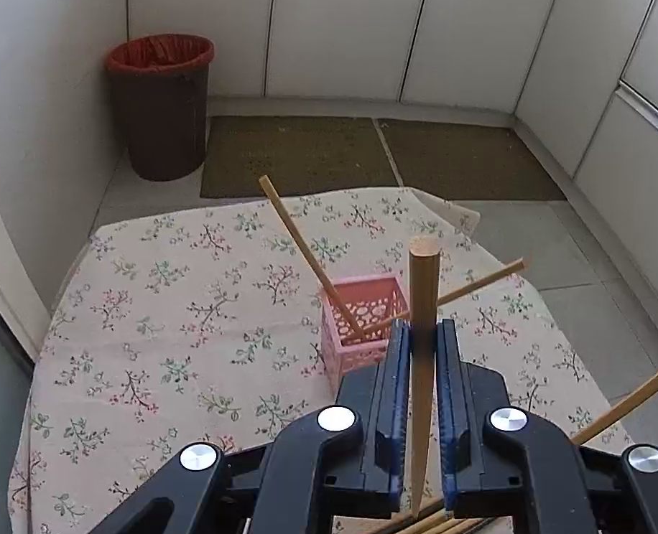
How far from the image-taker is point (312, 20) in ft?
3.432

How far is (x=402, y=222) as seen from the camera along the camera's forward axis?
601 mm

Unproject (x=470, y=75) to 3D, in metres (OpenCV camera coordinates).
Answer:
(0.414, -0.584, 1.210)

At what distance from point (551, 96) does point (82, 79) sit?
1236mm

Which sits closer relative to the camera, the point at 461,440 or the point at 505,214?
the point at 461,440

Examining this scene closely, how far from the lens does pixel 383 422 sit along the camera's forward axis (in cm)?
8.3

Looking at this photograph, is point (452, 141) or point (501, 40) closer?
point (501, 40)

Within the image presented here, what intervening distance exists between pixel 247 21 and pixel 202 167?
0.399m

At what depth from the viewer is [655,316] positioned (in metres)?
0.822

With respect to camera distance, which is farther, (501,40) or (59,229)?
(501,40)

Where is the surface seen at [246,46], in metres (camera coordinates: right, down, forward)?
(-0.249, -0.581, 1.082)

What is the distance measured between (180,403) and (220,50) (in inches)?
38.88

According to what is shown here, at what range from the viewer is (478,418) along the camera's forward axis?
83 millimetres

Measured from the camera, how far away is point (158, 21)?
98.7 centimetres

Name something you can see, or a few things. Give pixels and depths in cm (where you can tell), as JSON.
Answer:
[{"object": "floral tablecloth", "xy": [175, 330], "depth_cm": 46.3}, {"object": "pink slotted basket", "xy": [364, 323]}, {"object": "red liner", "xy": [170, 52], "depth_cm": 98.8}, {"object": "bamboo chopstick", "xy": [424, 301], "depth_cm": 11.2}]

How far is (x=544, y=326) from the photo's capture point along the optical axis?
49.9cm

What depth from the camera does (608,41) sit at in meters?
0.836

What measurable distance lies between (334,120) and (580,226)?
79.3 centimetres
